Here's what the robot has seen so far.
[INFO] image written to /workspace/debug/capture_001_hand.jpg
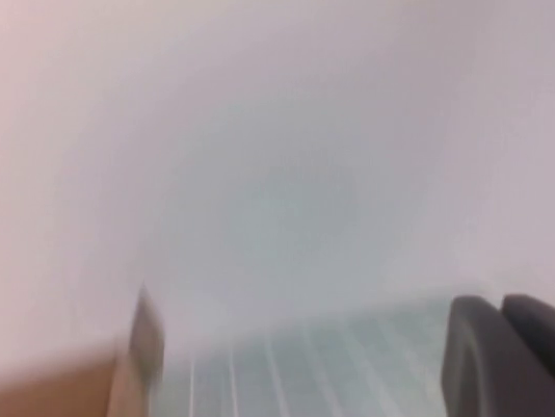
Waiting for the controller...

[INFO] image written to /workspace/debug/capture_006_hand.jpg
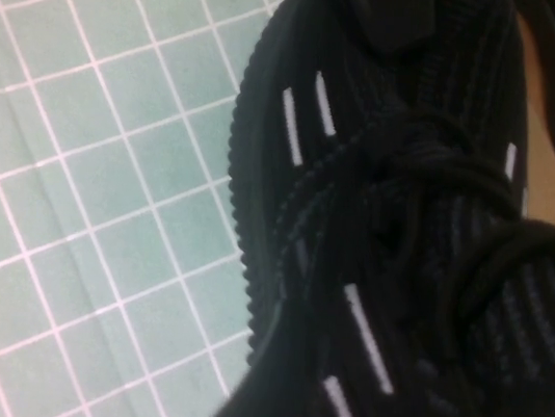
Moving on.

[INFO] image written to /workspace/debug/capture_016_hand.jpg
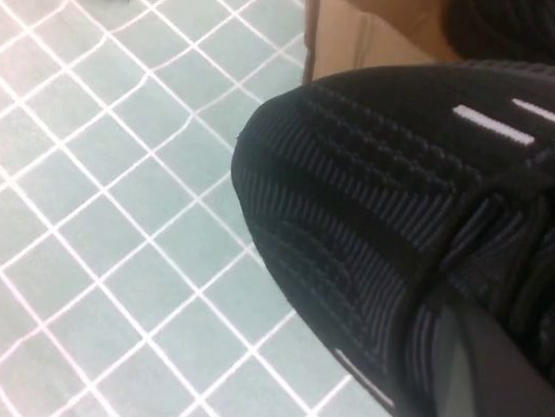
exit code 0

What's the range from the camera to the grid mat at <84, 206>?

It's roughly 0.429 m from the lens.

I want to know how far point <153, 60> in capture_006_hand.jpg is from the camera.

0.439 m.

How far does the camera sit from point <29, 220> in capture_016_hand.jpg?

Its depth is about 0.424 m.

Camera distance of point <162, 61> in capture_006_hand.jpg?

Around 0.440 m.

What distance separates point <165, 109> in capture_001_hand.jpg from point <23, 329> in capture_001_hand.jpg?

Best guess: 0.225 m.

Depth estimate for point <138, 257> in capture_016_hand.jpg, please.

That's 0.412 m.

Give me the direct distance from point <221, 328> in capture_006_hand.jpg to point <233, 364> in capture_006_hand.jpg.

Around 0.026 m.

